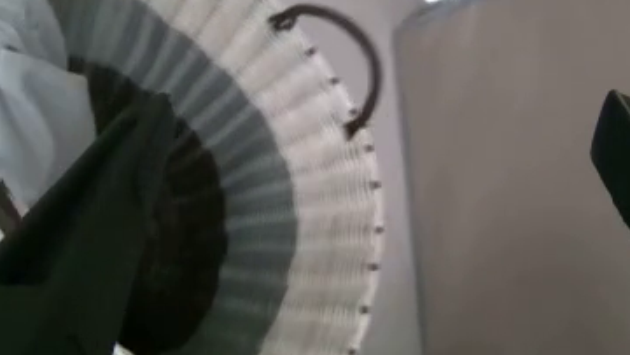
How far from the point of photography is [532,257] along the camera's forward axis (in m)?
1.054

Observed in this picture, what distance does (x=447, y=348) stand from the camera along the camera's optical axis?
116.0 cm

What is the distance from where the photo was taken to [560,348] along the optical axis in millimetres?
992

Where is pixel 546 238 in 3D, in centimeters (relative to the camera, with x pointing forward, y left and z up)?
(103.8, -42.9, -11.2)

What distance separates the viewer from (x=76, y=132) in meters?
0.423

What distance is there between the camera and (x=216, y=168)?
0.794 meters

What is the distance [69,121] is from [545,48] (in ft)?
3.142

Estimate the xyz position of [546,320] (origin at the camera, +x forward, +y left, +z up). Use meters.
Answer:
(1.017, -0.416, -0.255)

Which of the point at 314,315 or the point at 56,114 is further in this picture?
the point at 314,315

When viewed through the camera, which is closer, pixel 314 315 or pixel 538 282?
pixel 314 315

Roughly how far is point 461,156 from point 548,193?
0.694 feet

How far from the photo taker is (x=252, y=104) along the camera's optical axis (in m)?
0.673

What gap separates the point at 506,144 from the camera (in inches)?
44.44

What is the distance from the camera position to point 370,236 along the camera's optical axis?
578 mm

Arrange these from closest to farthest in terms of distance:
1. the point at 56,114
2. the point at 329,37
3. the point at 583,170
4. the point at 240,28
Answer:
the point at 56,114 → the point at 240,28 → the point at 583,170 → the point at 329,37

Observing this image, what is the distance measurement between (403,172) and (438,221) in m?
0.142

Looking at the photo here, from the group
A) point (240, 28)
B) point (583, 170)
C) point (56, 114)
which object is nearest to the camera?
point (56, 114)

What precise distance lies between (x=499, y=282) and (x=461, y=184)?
0.216m

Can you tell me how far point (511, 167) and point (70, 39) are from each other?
825 mm

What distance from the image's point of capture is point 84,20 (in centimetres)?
65.6

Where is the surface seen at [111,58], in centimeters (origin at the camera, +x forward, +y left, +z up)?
(72.5, 26.1, 15.4)

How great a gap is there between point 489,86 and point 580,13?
0.230m

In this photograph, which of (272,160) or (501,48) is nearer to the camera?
(272,160)
